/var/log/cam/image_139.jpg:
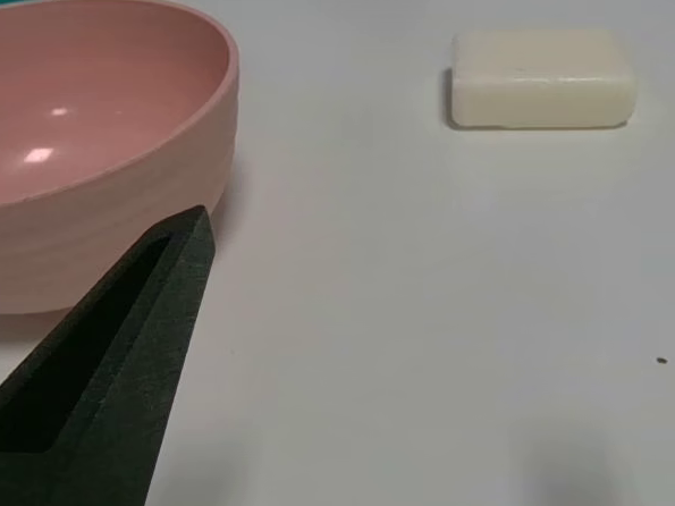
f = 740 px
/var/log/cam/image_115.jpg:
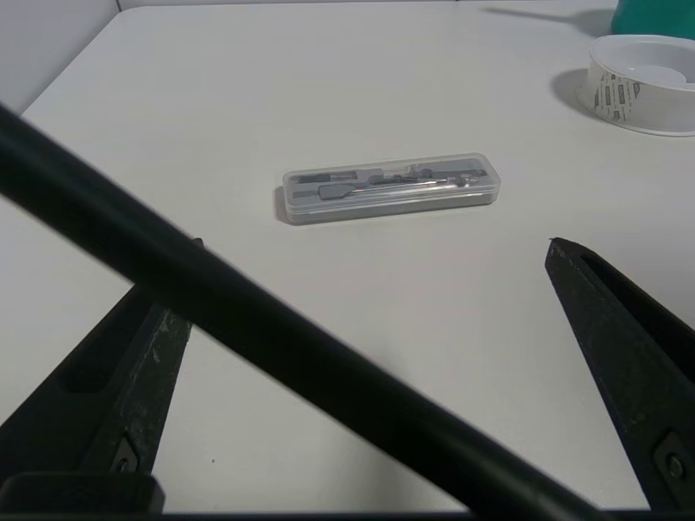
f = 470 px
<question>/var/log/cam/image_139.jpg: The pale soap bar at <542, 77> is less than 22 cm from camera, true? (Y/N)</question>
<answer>N</answer>
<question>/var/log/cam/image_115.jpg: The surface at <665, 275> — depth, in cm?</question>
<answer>About 23.8 cm from the camera.</answer>
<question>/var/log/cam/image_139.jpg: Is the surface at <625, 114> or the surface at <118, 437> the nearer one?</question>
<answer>The surface at <118, 437> sits closer.</answer>
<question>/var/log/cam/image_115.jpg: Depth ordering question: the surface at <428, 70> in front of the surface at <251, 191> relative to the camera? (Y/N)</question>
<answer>N</answer>
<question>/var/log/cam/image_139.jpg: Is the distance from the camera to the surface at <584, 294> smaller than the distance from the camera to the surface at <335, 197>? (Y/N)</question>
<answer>Y</answer>
